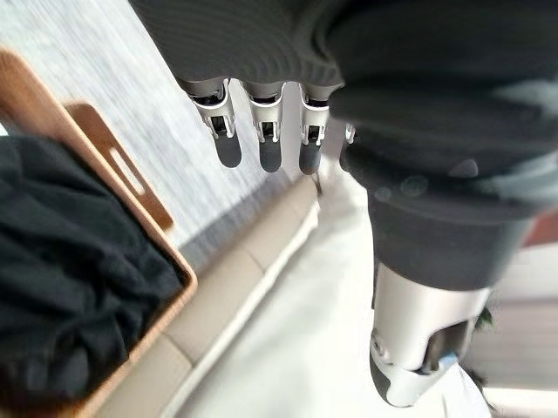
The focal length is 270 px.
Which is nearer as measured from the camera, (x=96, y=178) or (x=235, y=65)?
(x=235, y=65)

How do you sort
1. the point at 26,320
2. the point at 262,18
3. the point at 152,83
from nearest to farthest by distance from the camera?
the point at 262,18 → the point at 26,320 → the point at 152,83

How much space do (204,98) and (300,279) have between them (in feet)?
1.419

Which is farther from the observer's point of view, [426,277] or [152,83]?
[152,83]

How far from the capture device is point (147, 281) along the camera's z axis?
0.368 m

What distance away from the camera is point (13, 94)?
1.133 feet

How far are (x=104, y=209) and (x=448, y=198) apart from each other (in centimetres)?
39.8

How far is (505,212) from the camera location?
0.051 meters

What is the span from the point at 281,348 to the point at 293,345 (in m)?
0.018

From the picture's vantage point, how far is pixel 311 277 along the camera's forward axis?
520 mm

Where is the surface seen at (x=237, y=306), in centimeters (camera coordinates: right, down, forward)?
(-8.6, 14.6, 47.7)

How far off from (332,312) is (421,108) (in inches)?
17.11

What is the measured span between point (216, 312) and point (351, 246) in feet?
1.061

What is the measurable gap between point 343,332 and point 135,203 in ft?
1.216

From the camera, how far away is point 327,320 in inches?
16.97

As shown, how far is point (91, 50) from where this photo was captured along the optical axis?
638 mm

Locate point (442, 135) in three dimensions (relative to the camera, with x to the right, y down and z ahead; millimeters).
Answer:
(28, -16, 49)

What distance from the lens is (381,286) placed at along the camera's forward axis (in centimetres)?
8.2

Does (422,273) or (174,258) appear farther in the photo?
(174,258)

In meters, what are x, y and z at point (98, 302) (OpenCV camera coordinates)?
(-0.223, 0.093, 0.320)

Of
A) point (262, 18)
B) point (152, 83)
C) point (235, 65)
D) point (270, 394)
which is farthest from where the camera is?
point (152, 83)

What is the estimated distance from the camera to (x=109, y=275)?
0.327 metres

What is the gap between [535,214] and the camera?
0.052m
